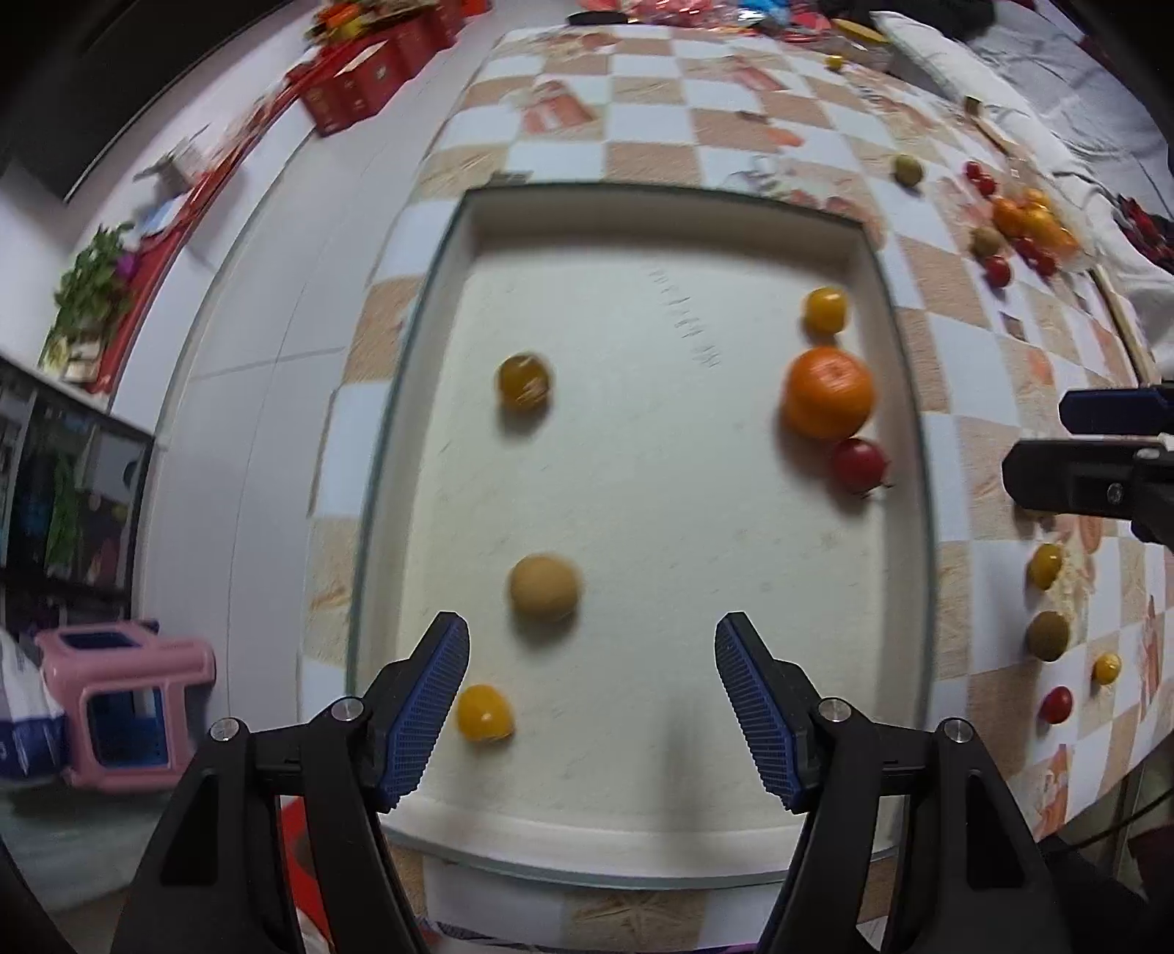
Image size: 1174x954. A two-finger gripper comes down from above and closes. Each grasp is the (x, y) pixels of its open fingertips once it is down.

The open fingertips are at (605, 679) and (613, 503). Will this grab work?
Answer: No

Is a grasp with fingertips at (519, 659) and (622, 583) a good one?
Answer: No

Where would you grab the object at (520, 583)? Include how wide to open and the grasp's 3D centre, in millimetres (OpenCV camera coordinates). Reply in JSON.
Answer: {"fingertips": [[533, 646], [561, 531]], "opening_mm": 45, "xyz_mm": [-16, 33, 166]}

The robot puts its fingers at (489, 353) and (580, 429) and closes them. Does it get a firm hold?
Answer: Yes

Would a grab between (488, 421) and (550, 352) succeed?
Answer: Yes

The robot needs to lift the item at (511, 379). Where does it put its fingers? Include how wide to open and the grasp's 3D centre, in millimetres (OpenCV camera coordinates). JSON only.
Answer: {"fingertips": [[479, 413], [577, 373]], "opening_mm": 44, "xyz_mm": [-26, -45, 185]}

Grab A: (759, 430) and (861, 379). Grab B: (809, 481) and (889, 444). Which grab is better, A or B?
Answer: A

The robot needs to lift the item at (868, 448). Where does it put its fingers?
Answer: [[787, 341], [863, 531]]

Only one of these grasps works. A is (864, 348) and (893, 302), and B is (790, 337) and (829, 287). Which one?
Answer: B

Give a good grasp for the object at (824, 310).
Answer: [[818, 285], [821, 354]]

